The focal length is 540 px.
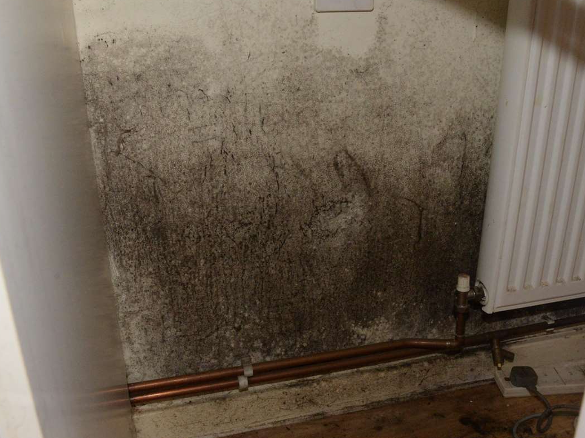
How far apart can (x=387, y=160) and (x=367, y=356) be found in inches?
18.3

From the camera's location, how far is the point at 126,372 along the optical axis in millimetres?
1138

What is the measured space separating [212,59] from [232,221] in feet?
1.03

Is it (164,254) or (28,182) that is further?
(164,254)

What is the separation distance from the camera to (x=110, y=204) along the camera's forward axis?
1027 millimetres

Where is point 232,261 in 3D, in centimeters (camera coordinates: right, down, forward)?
(-12, 9, 112)

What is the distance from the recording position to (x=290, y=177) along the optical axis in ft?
3.61

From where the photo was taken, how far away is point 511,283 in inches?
46.7

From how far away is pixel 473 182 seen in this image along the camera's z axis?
47.9 inches

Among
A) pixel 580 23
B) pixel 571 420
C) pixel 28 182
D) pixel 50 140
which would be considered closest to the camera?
pixel 28 182

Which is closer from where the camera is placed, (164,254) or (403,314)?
(164,254)

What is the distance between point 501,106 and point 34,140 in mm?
903

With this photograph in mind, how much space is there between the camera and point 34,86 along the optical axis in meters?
0.53

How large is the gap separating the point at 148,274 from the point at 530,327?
96 cm

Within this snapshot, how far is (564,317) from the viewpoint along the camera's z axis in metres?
1.41

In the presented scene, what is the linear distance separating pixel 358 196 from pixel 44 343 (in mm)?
801

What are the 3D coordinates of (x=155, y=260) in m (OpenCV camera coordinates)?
(-0.27, 0.08, 1.08)

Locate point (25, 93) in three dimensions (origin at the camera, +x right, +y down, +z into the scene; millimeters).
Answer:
(-234, -110, 484)

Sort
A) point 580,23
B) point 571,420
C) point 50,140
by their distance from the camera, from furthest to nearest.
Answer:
point 571,420
point 580,23
point 50,140

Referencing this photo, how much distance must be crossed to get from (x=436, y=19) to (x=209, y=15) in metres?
0.44

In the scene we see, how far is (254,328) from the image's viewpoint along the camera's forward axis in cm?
119

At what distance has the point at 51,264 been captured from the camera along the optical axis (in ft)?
1.66

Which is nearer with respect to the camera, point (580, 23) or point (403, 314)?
point (580, 23)
